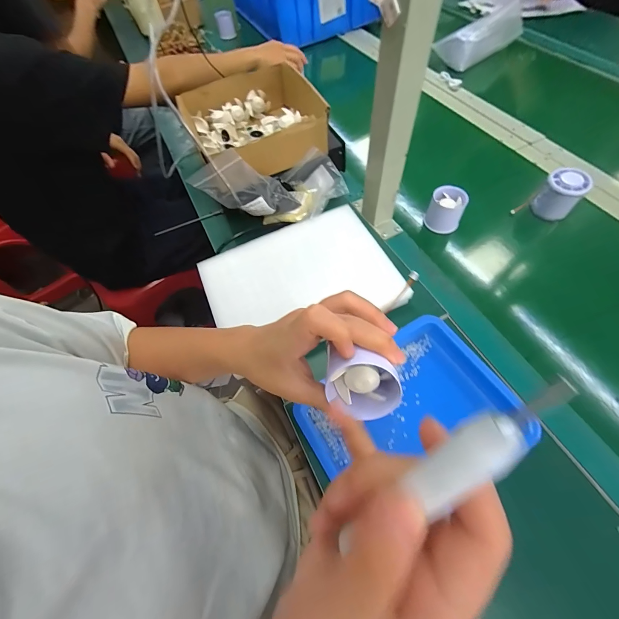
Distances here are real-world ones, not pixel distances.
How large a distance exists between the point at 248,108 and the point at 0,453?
23.93 inches

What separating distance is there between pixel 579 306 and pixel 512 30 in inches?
27.98

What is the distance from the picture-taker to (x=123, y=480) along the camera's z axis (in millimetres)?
195

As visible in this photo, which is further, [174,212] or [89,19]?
[89,19]

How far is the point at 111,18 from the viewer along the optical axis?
1087mm

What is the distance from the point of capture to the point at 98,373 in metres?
0.23

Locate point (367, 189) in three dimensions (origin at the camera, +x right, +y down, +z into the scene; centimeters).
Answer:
(9.1, -18.7, 46.7)

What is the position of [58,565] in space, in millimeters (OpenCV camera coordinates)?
(-124, 126, 147)

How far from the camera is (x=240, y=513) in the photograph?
304mm

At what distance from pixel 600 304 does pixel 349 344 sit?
71.3cm

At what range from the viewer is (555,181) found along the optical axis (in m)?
0.45

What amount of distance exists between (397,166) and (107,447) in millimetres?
452

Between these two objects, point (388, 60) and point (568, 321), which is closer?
point (388, 60)

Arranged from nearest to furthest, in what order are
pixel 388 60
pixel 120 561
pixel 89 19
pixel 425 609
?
pixel 425 609 < pixel 120 561 < pixel 388 60 < pixel 89 19

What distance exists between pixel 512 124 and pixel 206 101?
0.61 meters

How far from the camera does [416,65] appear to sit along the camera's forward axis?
31.5 cm

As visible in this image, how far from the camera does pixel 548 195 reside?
1.536ft

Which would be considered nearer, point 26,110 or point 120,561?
point 120,561

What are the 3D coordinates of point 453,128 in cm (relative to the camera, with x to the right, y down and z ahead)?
(42.0, -52.6, 86.9)

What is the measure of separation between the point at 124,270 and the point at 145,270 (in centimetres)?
5.2

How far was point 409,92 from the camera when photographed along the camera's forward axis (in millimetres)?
337

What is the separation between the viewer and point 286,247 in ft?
1.51

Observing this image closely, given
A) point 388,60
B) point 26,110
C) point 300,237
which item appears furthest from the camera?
point 26,110
